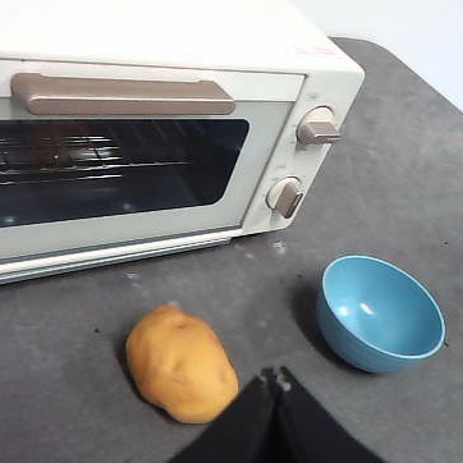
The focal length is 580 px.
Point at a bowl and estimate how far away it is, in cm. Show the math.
Position in the image: (380, 313)
Endpoints: (321, 289), (439, 348)
Size in the image = √((439 - 321)² + (348 - 289)²) = 132 px
True size ≈ 11.6 cm
Distance = focal length × true size / size in the image = 580 × 11.6 / 132 = 51.0 cm
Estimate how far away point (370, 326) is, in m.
0.556
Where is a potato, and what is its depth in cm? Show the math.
Position in the image: (182, 362)
Endpoints: (146, 399), (214, 331)
Size in the image = √((214 - 146)² + (399 - 331)²) = 96 px
True size ≈ 6.6 cm
Distance = focal length × true size / size in the image = 580 × 6.6 / 96 = 39.9 cm
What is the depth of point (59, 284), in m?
0.471
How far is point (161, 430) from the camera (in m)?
0.413
